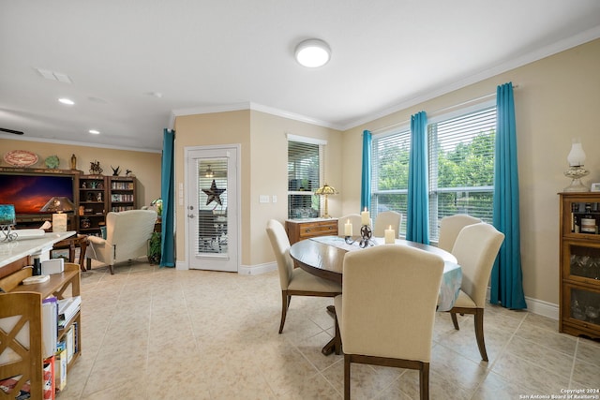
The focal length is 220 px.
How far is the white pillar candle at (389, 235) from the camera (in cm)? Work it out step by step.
Opposite edges: (389, 225), (390, 244)
Actual size ≈ 15.8 cm
Size in the image = √((390 − 389)² + (244 − 225)²) = 19 px
Distance from the camera = focal length × actual size / size in the image = 220 × 15.8 / 19 = 182.9 cm
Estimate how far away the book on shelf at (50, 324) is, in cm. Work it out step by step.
Opposite edges: (50, 297), (49, 357)
Actual size ≈ 32.1 cm
Size in the image = √((50 − 49)² + (357 − 297)²) = 60 px
Distance from the camera = focal length × actual size / size in the image = 220 × 32.1 / 60 = 117.7 cm
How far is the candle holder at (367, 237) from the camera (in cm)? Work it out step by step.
Opposite edges: (364, 224), (366, 247)
Actual size ≈ 22.0 cm
Size in the image = √((366 − 364)² + (247 − 224)²) = 23 px
Distance from the camera = focal length × actual size / size in the image = 220 × 22.0 / 23 = 210.4 cm
